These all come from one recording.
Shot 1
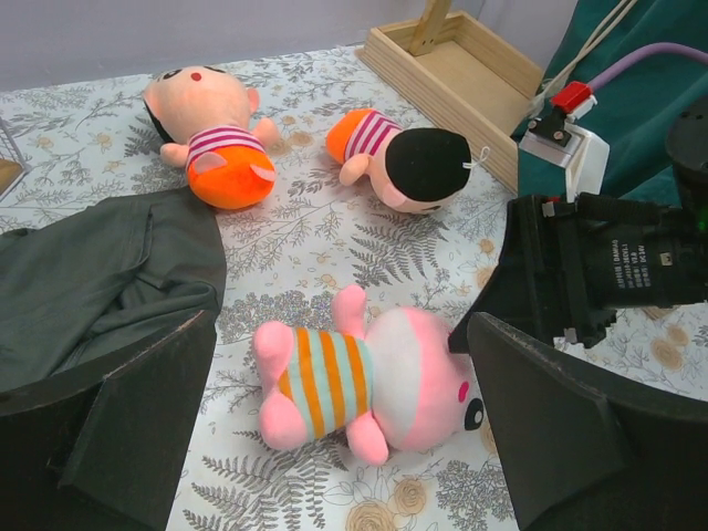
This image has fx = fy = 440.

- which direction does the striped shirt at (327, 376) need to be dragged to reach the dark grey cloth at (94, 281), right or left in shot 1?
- Left.
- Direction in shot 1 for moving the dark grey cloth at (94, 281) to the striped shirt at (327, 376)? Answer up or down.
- Down.
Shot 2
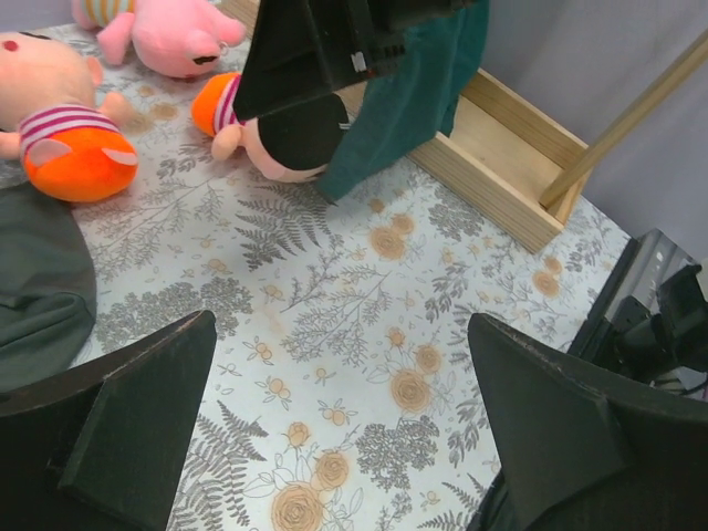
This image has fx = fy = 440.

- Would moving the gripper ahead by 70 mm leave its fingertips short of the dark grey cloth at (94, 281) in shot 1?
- Yes.
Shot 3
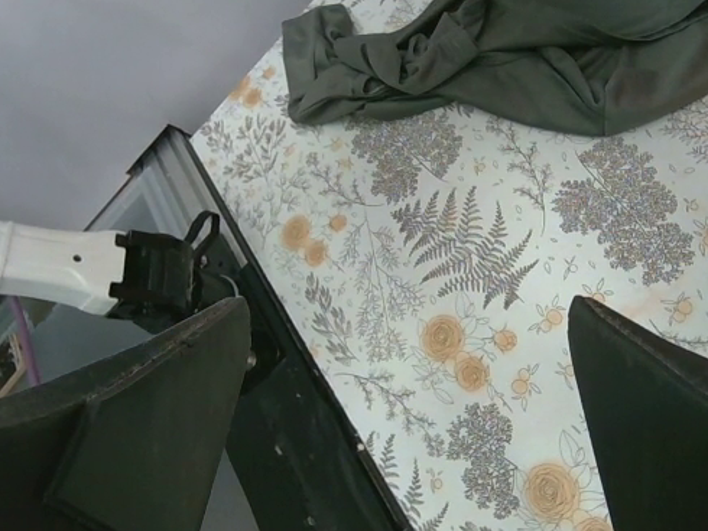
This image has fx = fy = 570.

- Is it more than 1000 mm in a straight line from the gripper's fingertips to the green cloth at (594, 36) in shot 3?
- No.
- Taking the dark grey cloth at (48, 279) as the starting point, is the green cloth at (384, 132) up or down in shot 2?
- Up.
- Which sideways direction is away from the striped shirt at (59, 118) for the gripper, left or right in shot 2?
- Right.
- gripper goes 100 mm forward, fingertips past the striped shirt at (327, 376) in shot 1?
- Yes.
